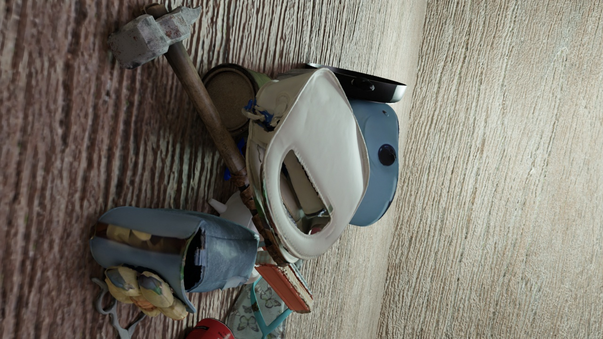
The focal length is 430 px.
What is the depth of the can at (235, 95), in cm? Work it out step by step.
Edge pixels: (264, 73), (234, 138)
Real span across the view ≈ 9.1 cm
Span in the image = sqrt((264 - 234)^2 + (138 - 73)^2) = 72 px
Depth = focal length * real span / span in the image = 430 * 9.1 / 72 = 54.3 cm
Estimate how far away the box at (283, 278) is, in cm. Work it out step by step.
Edge pixels: (264, 252), (312, 306)
Real span across the view ≈ 10.7 cm
Span in the image = sqrt((312 - 264)^2 + (306 - 252)^2) = 72 px
Depth = focal length * real span / span in the image = 430 * 10.7 / 72 = 63.9 cm
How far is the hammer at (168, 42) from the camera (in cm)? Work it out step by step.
Edge pixels: (109, 36), (288, 263)
Real span across the view ≈ 31.8 cm
Span in the image = sqrt((288 - 109)^2 + (263 - 36)^2) = 289 px
Depth = focal length * real span / span in the image = 430 * 31.8 / 289 = 47.3 cm
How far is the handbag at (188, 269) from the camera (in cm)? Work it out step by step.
Edge pixels: (99, 218), (247, 280)
Real span across the view ≈ 17.2 cm
Span in the image = sqrt((247 - 99)^2 + (280 - 218)^2) = 160 px
Depth = focal length * real span / span in the image = 430 * 17.2 / 160 = 46.2 cm
